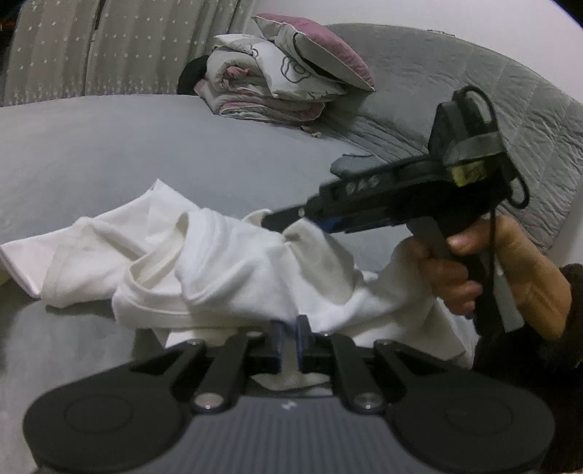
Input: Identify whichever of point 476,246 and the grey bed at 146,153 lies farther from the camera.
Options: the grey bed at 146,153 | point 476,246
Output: the grey bed at 146,153
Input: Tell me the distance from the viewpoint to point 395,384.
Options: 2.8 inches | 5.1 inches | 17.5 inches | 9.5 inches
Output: 2.8 inches
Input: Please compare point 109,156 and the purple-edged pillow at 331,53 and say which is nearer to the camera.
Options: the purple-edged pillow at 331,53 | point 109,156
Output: point 109,156
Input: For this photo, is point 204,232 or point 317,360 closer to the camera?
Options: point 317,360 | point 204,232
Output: point 317,360
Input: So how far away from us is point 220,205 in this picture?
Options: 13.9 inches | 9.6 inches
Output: 13.9 inches
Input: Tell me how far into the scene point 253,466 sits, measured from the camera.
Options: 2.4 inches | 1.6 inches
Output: 1.6 inches
